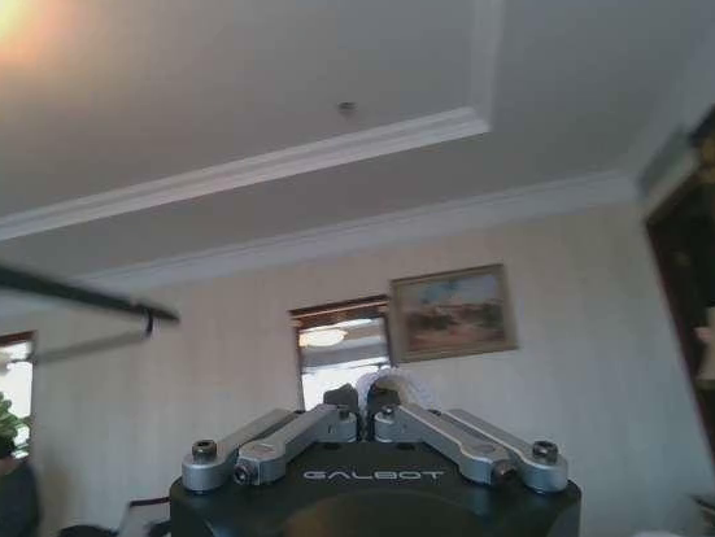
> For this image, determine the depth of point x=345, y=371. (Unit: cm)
363.9cm
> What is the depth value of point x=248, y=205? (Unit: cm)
338.4cm
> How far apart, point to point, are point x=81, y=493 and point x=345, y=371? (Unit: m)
2.343m
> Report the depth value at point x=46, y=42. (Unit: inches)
77.0in
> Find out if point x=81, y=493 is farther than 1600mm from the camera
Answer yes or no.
Yes
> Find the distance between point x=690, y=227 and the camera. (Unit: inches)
131.9in
